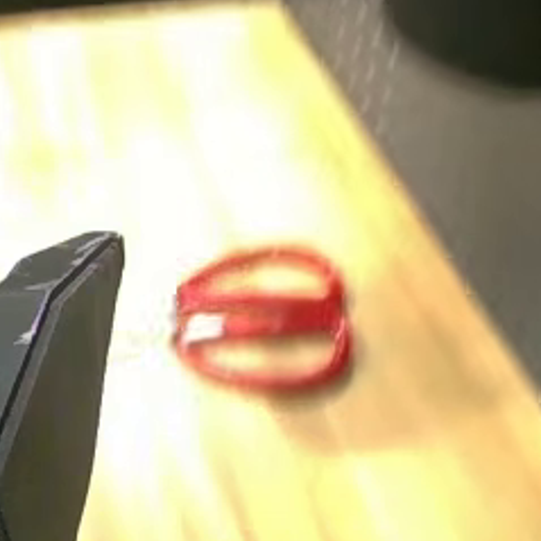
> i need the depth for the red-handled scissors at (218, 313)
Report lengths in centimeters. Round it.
approximately 44 centimeters
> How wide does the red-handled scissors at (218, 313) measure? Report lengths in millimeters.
approximately 83 millimeters
